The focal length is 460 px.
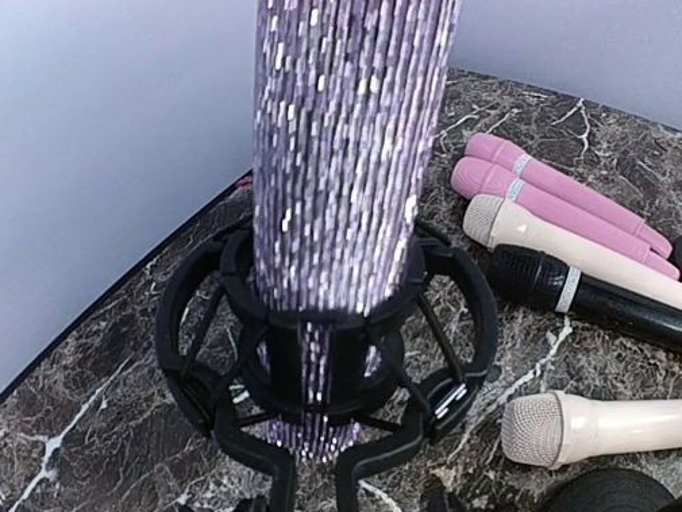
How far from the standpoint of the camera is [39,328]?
0.384m

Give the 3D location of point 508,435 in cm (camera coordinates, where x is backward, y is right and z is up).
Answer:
(-25.2, 10.1, -10.7)

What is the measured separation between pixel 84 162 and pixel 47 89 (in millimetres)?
80

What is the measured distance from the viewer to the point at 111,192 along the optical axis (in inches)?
16.34

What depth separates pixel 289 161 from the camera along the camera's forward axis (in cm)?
8.6

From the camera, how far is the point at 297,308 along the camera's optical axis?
104 millimetres

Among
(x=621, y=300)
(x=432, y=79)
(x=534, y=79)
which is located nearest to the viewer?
(x=432, y=79)

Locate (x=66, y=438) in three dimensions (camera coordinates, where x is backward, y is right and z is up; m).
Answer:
(-0.305, -0.219, -0.144)

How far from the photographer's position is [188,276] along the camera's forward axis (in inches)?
5.26

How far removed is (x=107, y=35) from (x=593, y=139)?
1.844 feet

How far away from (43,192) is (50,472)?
23.8cm

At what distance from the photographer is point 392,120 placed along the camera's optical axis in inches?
3.16

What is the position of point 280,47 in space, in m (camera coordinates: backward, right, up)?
(-0.075, -0.011, 0.037)

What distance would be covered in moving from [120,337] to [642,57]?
0.782 m

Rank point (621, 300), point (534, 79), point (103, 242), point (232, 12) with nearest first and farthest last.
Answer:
point (621, 300) < point (103, 242) < point (232, 12) < point (534, 79)

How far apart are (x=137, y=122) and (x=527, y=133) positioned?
1.490ft

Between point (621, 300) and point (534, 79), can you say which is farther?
point (534, 79)

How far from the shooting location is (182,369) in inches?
4.48

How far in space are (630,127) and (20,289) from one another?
0.749 m

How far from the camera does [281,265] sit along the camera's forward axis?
10.0 centimetres

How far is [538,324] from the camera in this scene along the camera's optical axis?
0.340m

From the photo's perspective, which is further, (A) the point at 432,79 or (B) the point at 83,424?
(B) the point at 83,424
